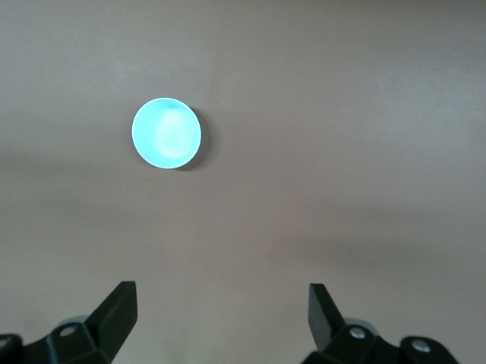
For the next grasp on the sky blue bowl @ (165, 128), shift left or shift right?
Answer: Left.
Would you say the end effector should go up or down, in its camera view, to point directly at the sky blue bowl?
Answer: Up.
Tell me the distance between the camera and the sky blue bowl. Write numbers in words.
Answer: Fifty-three centimetres.
